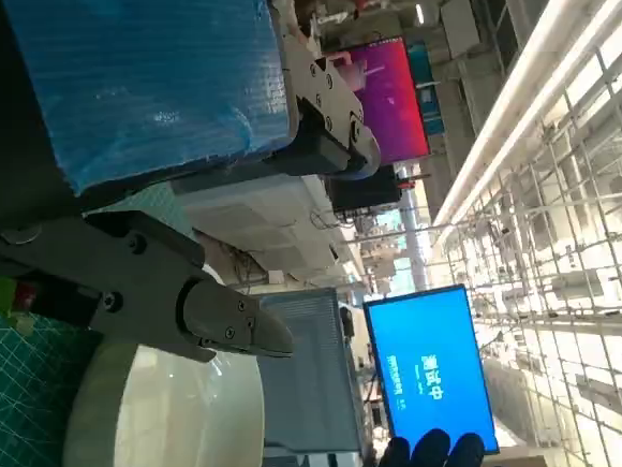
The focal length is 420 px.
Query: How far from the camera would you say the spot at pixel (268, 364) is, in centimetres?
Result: Depth: 122.3 centimeters.
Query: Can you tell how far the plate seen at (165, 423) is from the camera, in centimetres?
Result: Roughly 35.2 centimeters from the viewpoint.
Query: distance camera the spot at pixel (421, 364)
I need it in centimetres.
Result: Depth: 146.0 centimeters.
